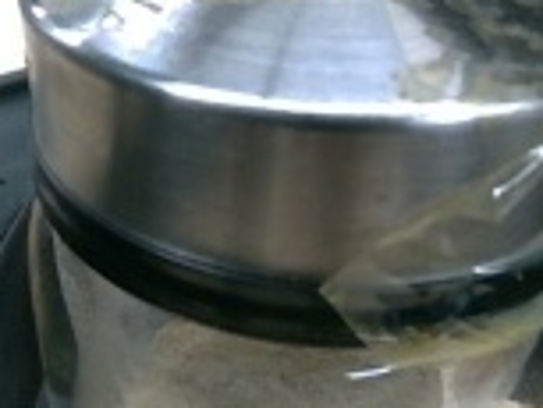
How far away does the surface at column 424, row 115 sit from the point where this was shot? Measure in mm. Number only.
53

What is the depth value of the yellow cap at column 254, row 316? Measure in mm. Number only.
not visible

What distance is the surface at column 165, row 278 from the camera at? Measure in mm. Number only.
64

Can you tell how far the steel-lidded jar at column 324, row 83 is from the camera? Measure in mm. Number only.
55

